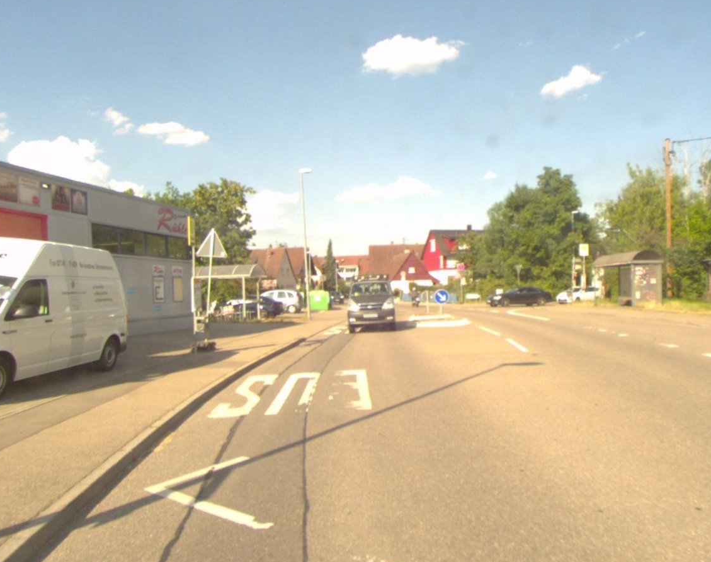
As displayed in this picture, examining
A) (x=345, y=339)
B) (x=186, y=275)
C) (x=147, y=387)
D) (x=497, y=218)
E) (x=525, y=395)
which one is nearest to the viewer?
(x=525, y=395)

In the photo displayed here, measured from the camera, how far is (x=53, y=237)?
15.8 m

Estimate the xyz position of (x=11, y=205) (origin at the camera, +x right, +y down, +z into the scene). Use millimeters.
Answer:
(-8544, -1833, 14518)

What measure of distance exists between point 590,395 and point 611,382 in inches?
48.8

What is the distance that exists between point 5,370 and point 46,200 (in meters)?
8.66

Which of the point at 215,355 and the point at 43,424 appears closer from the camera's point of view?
the point at 43,424

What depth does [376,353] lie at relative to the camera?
14103mm

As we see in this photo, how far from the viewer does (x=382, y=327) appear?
22.3 m

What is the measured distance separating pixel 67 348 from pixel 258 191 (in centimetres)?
4582

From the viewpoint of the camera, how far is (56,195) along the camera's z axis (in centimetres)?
1604

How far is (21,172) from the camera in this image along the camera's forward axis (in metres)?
14.8

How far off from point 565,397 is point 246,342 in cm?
1274

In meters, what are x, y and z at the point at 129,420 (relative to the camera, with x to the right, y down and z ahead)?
(-2.95, 1.84, 7.51)

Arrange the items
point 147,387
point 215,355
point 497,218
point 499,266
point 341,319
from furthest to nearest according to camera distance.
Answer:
point 499,266 → point 497,218 → point 341,319 → point 215,355 → point 147,387

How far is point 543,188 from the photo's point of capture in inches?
2122

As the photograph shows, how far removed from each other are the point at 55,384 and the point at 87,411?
8.19 ft

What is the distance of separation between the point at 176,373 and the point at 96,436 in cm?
533

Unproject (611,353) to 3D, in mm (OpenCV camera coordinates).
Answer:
(5430, 1553, 11993)

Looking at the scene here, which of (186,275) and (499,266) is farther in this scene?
(499,266)

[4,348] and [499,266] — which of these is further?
[499,266]

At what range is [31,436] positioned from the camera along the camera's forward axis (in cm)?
668

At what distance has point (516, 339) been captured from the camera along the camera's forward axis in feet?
51.8

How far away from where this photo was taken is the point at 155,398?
9025mm
